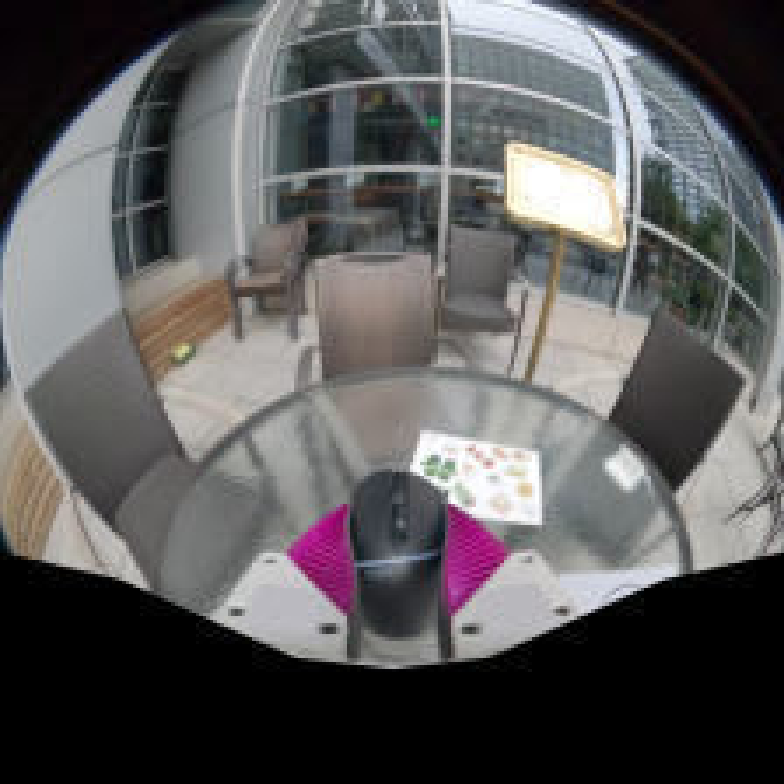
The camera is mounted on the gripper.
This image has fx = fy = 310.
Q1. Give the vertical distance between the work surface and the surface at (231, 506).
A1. The surface at (231, 506) is 0.0 inches above the work surface.

